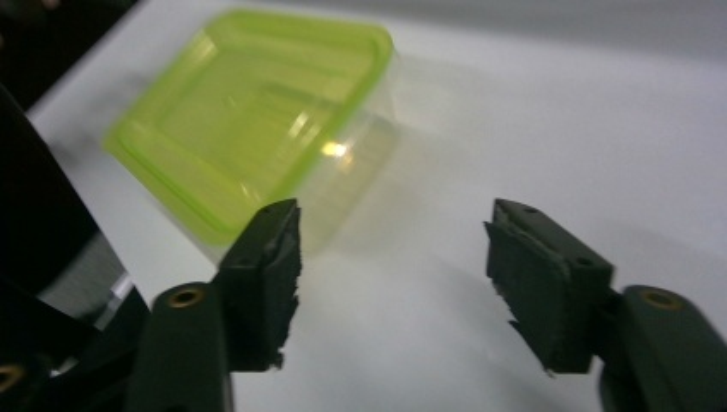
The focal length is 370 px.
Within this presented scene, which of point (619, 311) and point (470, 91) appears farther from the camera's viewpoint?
point (470, 91)

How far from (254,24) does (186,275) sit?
0.146 m

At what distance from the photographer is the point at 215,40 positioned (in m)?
0.218

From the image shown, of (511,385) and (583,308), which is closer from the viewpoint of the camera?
(583,308)

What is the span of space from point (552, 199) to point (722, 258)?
51mm

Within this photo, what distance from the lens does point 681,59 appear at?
0.485ft

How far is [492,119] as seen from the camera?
0.564 feet

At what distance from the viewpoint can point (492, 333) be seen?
0.132 meters

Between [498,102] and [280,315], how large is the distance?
5.67 inches

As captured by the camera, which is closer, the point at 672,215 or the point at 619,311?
the point at 619,311

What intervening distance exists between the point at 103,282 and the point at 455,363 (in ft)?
4.949

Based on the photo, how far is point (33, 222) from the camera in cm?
103.4

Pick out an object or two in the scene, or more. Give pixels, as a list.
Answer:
- tub (258, 110)

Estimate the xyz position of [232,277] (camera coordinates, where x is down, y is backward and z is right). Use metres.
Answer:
(0.013, -0.069, -0.024)

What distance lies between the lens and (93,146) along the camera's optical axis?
12.88 inches

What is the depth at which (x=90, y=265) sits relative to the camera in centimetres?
126.5

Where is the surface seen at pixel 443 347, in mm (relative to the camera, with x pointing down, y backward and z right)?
(52, -136, 29)

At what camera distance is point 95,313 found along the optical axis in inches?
48.42
